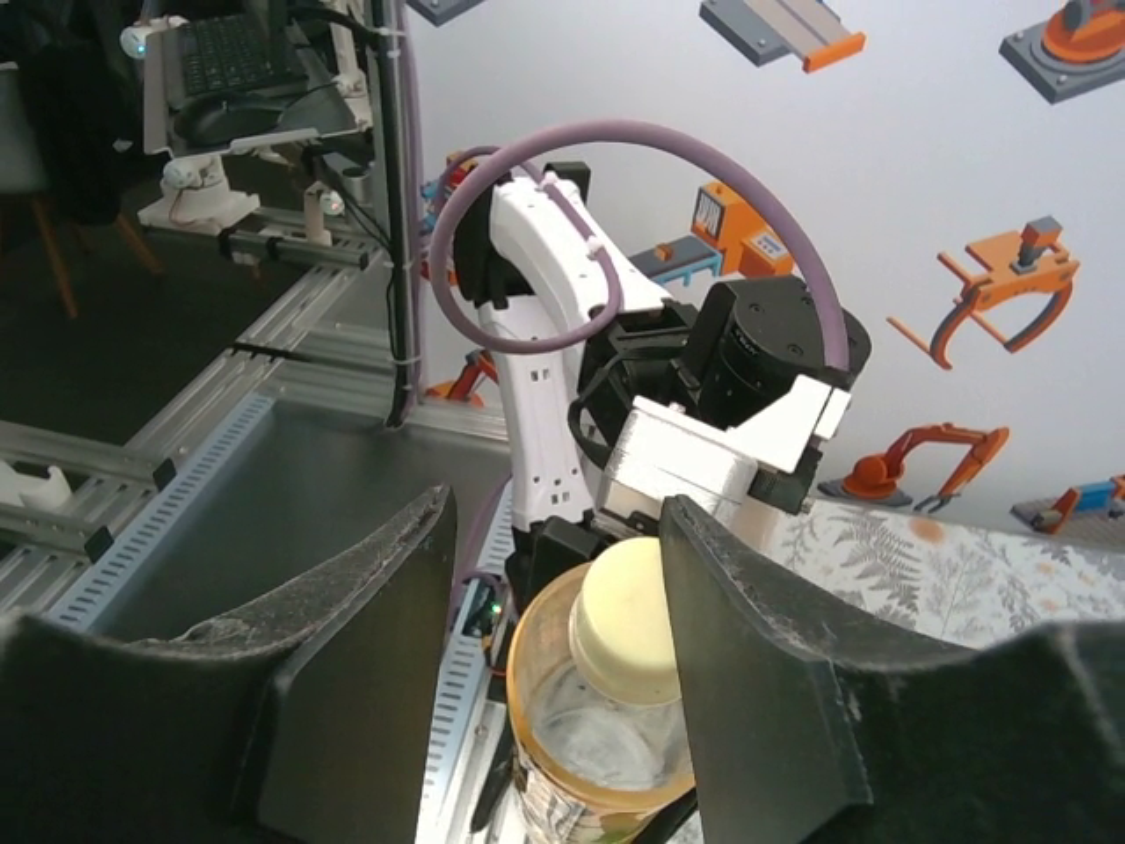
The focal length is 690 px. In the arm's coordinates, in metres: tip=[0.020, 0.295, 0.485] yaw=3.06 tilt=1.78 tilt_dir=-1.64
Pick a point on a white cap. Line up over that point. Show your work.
White cap: at (623, 651)
Spot straight below the gripper: (542, 624)
Offset right in the picture ≈ 0.014 m
Offset up in the picture ≈ -0.027 m
Picture right, in the arm's axes = (cos(yaw), sin(yaw)) = (cos(3.06), sin(3.06)) = (-0.997, 0.082)
Picture up, in the arm's axes = (-sin(yaw), cos(yaw)) = (-0.082, -0.997)
Move = offset right × picture right + offset up × picture up = 0.014 × (-0.997, 0.082) + (-0.027) × (-0.082, -0.997) = (-0.012, 0.028) m
New position = tip + move = (0.020, 0.295) + (-0.012, 0.028) = (0.008, 0.323) m
Distance to move = √((-0.012)² + 0.028²) = 0.030 m
Lined up to begin with (within 0.02 m)? 0.030 ≥ 0.02, so no
